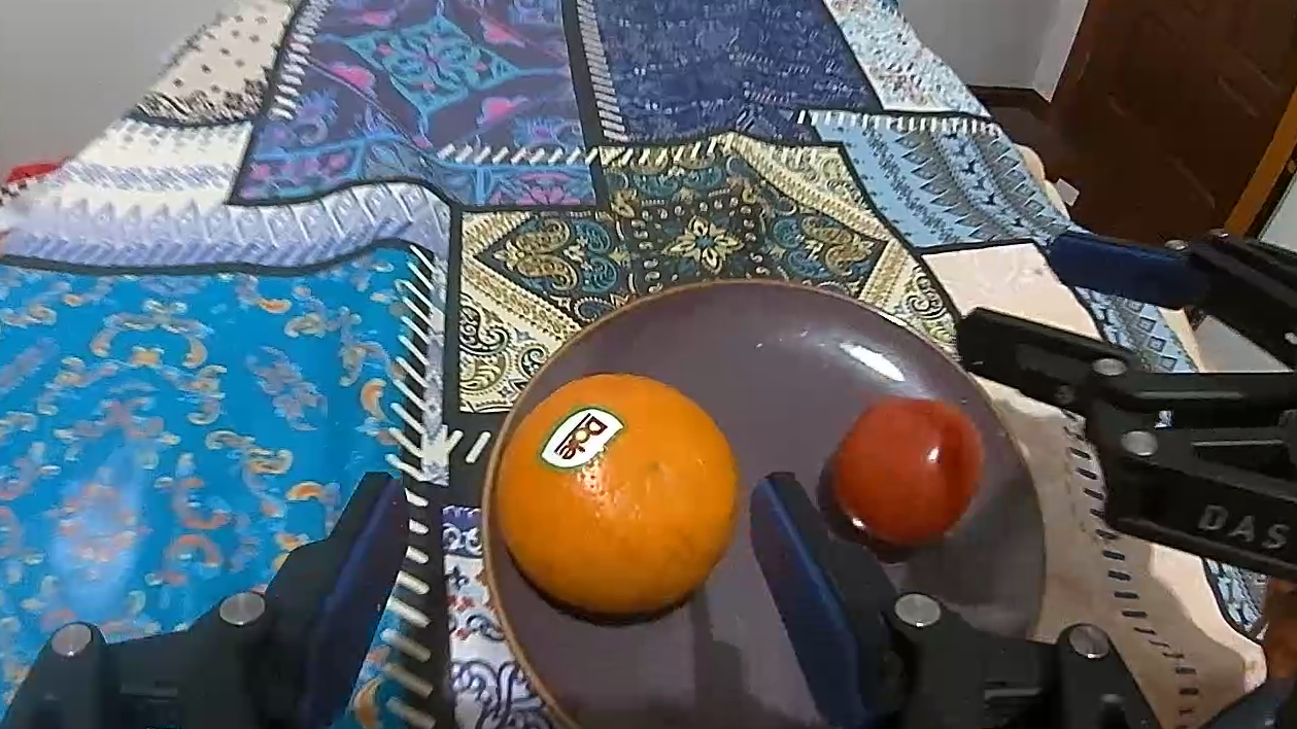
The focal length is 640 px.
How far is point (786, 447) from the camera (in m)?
0.218
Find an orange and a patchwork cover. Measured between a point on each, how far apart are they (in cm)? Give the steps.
Orange: pixel (612, 499), depth ≈ 15.0 cm
Patchwork cover: pixel (372, 193), depth ≈ 28.4 cm
Offset in the image plane ≈ 14.9 cm
Depth offset = 28.4 - 15.0 = 13.4 cm
Distance = √(offset in the image plane² + depth offset²) = √(14.9² + 13.4²) = 20.0 cm
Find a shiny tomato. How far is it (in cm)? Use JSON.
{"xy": [903, 472], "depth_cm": 17.2}
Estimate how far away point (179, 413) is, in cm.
20.1
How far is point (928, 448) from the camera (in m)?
0.171
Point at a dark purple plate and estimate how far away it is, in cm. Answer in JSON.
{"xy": [697, 703], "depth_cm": 15.8}
